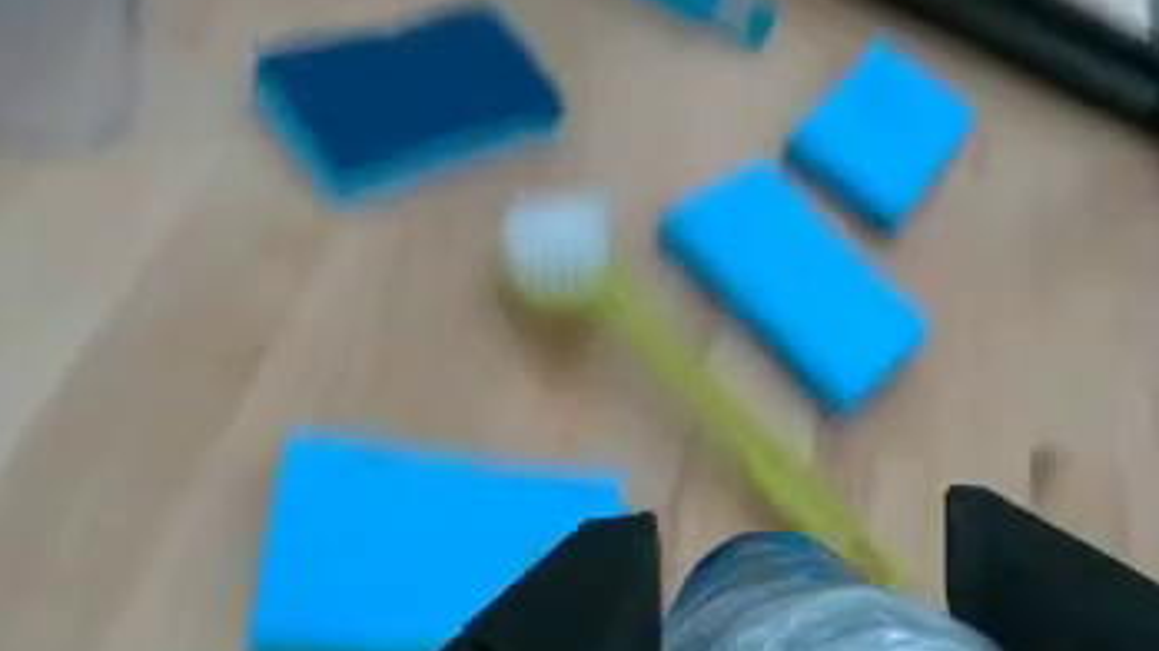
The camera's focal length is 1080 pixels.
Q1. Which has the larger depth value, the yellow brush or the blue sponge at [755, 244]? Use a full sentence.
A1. Between the blue sponge at [755, 244] and the yellow brush, the one that lies farther from the camera is the blue sponge.

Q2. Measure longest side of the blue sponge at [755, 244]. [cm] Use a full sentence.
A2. Tip to tip, the blue sponge at [755, 244] measures about 10.2 cm.

